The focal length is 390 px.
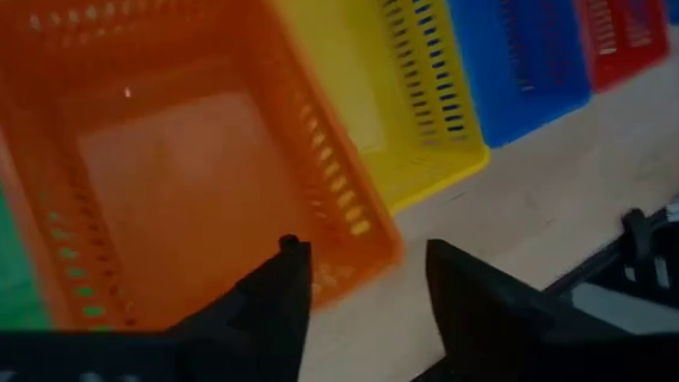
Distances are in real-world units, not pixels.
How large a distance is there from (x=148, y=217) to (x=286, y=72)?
114 millimetres

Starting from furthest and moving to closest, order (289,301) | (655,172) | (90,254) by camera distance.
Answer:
(655,172) > (90,254) > (289,301)

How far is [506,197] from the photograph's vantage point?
34.8 centimetres

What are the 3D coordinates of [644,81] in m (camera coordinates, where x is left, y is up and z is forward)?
(-0.354, 0.127, 0.443)

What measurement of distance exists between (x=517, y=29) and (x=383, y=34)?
12.1 centimetres

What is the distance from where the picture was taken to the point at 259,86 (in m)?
0.22

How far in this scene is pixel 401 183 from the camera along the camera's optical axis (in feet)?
0.80

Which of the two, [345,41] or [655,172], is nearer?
[345,41]

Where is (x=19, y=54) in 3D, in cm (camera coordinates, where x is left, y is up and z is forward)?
(13.4, 5.7, 16.0)

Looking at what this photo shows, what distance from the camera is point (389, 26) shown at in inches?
10.39

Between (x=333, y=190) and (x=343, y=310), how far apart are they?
0.407 ft

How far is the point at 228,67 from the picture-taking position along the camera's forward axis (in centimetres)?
23.1

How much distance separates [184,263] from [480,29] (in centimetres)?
28.2

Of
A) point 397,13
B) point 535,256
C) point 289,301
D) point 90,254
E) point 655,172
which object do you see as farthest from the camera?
point 655,172

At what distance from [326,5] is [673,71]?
0.47 m

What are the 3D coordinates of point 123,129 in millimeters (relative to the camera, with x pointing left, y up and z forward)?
(118, 34, 209)

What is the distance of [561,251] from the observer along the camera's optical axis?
391 mm

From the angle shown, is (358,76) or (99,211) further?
(358,76)

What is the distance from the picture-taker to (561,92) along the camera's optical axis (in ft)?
0.95

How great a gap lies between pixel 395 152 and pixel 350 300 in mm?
114

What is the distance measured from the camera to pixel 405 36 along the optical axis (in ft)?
0.84

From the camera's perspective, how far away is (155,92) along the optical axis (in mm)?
215

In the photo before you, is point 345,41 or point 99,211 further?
point 345,41
